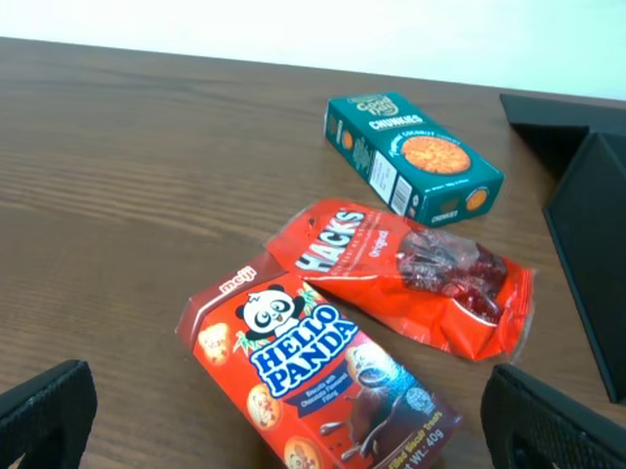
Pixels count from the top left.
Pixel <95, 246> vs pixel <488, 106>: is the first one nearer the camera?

Yes.

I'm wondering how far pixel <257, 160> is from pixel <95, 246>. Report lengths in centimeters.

Approximately 16.7 cm.

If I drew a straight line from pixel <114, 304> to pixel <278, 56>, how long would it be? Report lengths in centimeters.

Approximately 44.8 cm.

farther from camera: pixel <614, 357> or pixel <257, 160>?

Pixel <257, 160>.

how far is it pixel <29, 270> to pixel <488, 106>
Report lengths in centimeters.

Approximately 51.4 cm.

